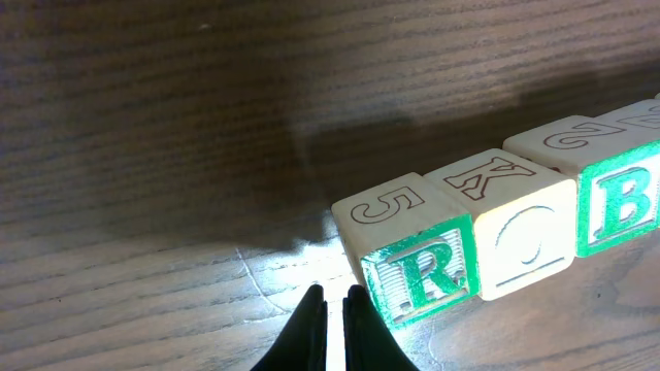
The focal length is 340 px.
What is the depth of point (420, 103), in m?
0.097
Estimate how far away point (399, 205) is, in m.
0.090
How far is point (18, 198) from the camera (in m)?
0.082
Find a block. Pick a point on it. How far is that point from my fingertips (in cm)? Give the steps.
Where the fingertips would meet: at (329, 304), depth ≈ 9.5 cm
Block: at (404, 226), depth ≈ 8.2 cm
Ahead = object depth - fingertip depth = 8.2 - 9.5 = -1.3 cm
Right of the fingertips ≈ 1.9 cm
Down from the fingertips ≈ -2.4 cm
Straight-line distance = sqrt(ahead^2 + right^2 + down^2) = sqrt((-1.3)^2 + 1.9^2 + (-2.4)^2) = 3.3 cm
